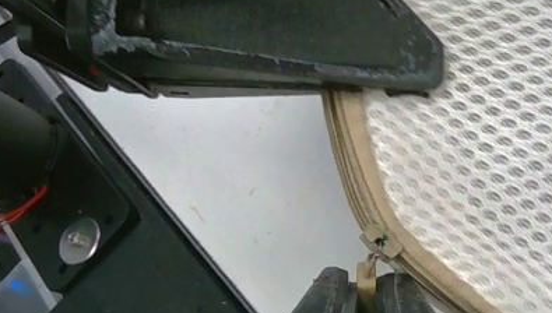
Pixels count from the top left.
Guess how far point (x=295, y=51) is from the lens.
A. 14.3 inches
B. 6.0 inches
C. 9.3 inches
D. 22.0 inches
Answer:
B. 6.0 inches
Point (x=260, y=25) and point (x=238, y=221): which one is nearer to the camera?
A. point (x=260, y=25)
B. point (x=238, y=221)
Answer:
A. point (x=260, y=25)
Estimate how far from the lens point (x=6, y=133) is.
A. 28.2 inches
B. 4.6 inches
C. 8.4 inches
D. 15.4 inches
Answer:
D. 15.4 inches
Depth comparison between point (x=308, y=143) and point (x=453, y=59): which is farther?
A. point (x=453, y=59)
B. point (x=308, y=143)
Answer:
B. point (x=308, y=143)
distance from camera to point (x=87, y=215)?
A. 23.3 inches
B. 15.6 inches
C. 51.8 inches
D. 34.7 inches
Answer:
B. 15.6 inches
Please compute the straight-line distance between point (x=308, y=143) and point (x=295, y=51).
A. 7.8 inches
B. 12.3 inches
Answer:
A. 7.8 inches
